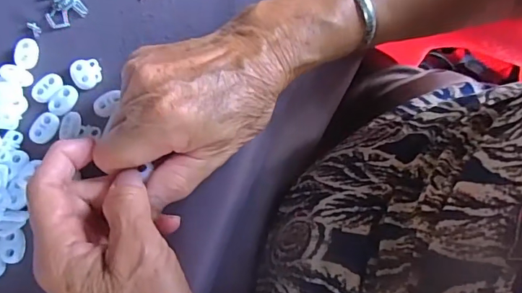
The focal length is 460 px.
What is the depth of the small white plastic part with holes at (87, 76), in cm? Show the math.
Endpoints: (69, 74), (101, 74)
Actual size ≈ 2.2 cm
Size in the image = 101 − 69 = 32 px
Distance = focal length × actual size / size in the image = 460 × 2.2 / 32 = 31.6 cm
